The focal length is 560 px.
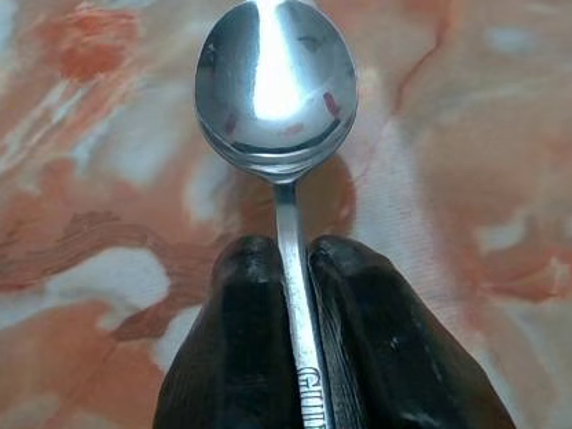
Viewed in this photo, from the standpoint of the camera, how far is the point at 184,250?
0.514 ft

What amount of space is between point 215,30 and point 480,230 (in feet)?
0.278

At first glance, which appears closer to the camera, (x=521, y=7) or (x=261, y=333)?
(x=261, y=333)

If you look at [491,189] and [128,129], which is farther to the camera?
[128,129]

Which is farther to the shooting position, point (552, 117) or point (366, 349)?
point (552, 117)

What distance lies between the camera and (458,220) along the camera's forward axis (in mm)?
151

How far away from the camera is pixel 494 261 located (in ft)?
0.474

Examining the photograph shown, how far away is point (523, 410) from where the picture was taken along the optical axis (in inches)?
4.95

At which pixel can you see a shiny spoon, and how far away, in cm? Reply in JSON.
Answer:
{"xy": [279, 96], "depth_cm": 12.4}

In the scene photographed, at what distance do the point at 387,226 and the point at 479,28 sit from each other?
8.3 centimetres

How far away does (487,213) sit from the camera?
152 mm

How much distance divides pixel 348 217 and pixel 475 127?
0.048 meters

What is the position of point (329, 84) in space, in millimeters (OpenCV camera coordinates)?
(9, -29, 127)

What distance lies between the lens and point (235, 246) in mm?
97

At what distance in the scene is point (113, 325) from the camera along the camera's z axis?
148 mm

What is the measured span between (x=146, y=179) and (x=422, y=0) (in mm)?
115

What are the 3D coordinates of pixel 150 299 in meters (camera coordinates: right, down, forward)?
(-0.038, 0.023, 0.150)

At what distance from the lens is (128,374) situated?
14.0cm
